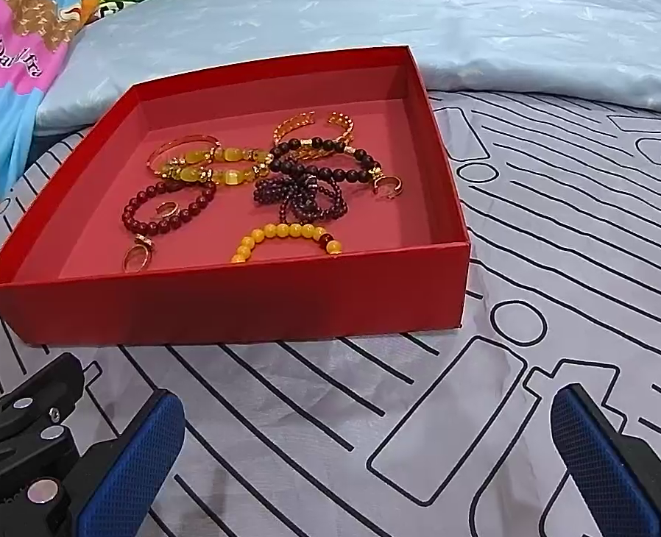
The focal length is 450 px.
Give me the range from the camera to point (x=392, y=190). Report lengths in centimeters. 26.8
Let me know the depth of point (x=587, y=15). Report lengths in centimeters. 43.8
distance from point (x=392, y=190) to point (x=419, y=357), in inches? 4.6
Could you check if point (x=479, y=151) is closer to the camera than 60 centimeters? Yes
